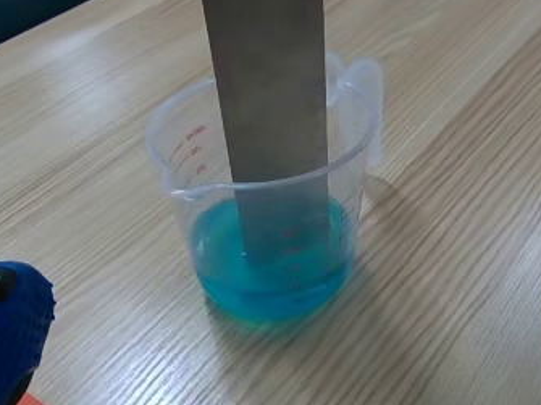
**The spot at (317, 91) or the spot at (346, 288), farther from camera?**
spot at (346, 288)

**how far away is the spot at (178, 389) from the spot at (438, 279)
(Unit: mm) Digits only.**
132

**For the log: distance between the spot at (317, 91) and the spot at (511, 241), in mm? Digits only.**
140

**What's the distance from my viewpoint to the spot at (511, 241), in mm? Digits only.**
318

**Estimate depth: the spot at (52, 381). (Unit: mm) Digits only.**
271

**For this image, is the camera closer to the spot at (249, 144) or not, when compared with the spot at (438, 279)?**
Yes

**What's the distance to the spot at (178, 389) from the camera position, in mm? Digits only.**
263

